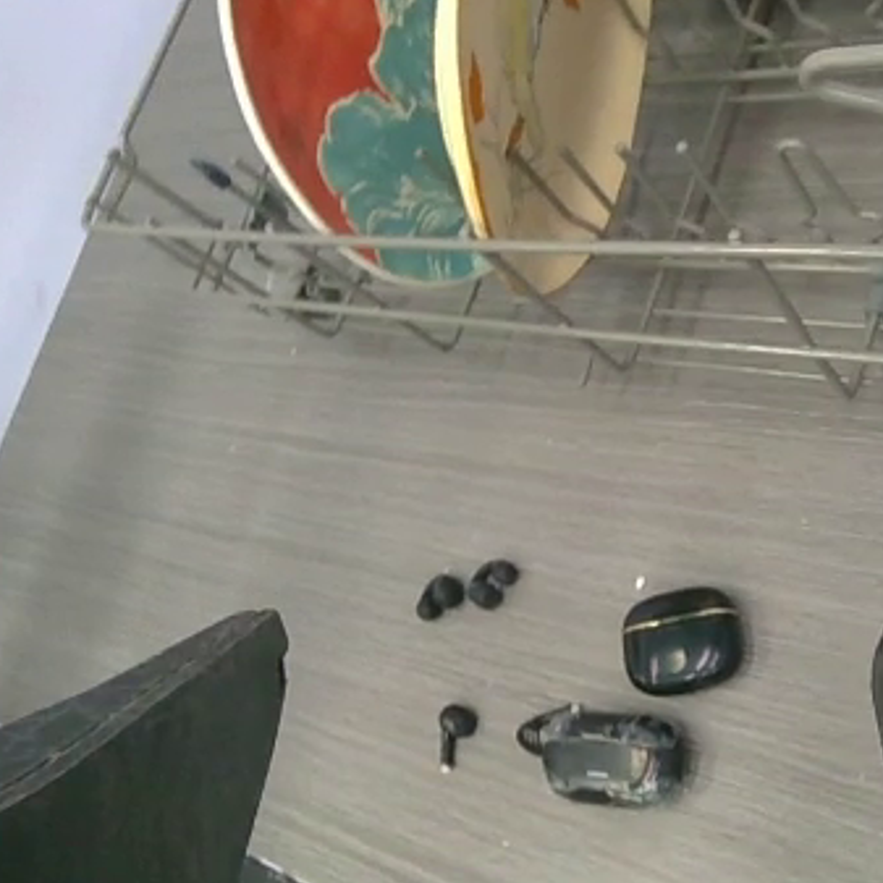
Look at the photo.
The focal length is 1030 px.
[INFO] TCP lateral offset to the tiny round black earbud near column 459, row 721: left: 6.2 centimetres
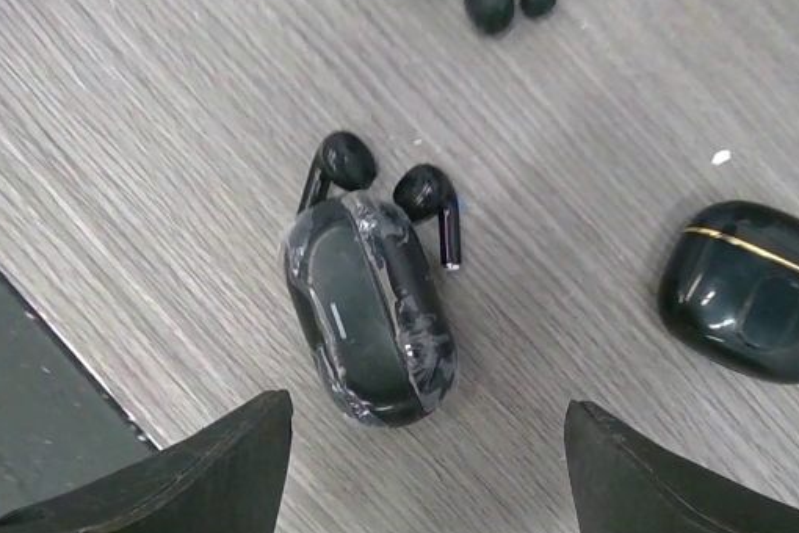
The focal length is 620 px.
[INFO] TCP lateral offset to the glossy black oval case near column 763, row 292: right: 9.0 centimetres
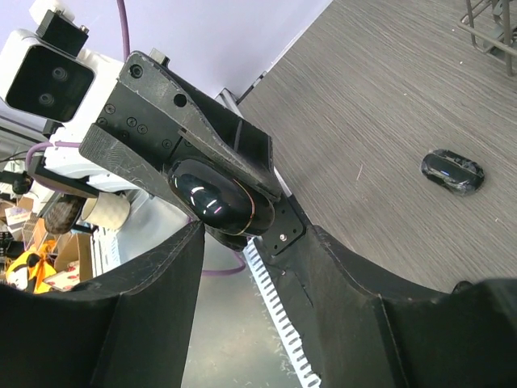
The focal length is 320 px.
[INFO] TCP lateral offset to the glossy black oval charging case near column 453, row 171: right: 21.7 centimetres
